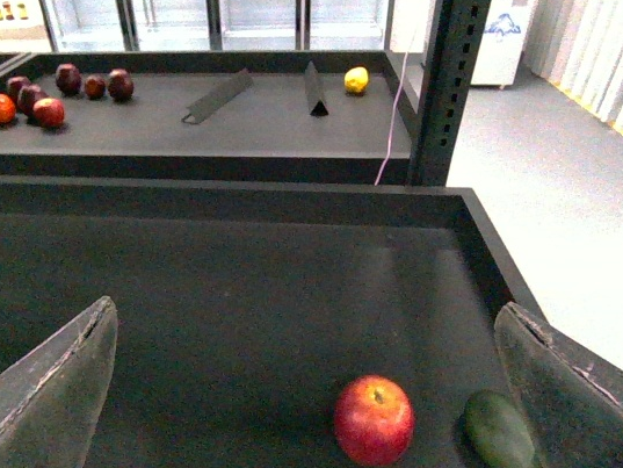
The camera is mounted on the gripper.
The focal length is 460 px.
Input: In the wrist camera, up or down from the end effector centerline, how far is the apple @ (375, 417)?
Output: 32.6 cm down
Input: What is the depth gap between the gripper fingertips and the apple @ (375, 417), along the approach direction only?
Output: 21.2 cm
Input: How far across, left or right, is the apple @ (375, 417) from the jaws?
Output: 9.6 cm right
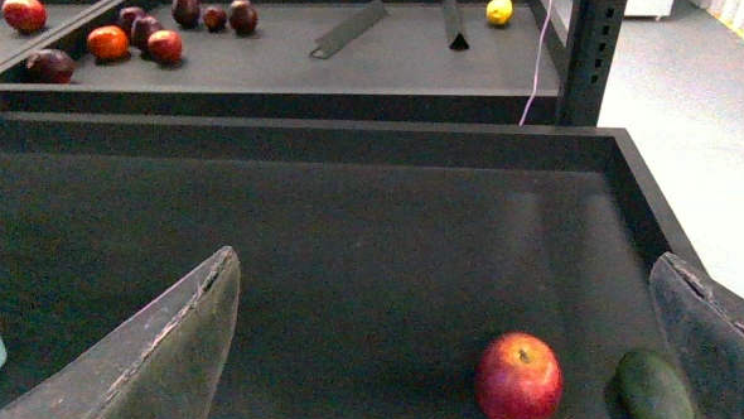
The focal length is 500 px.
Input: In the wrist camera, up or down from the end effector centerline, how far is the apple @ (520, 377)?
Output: 32.6 cm down
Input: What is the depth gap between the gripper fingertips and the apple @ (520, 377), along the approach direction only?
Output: 21.2 cm
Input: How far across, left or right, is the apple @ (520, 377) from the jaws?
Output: 9.6 cm right
